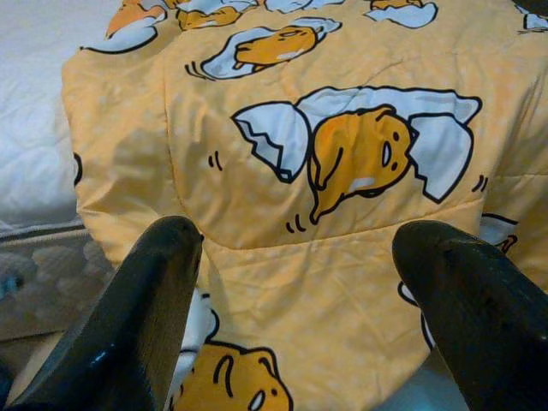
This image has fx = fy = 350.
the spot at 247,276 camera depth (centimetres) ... 43.2
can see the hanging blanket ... YES
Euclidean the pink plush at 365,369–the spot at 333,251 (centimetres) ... not found
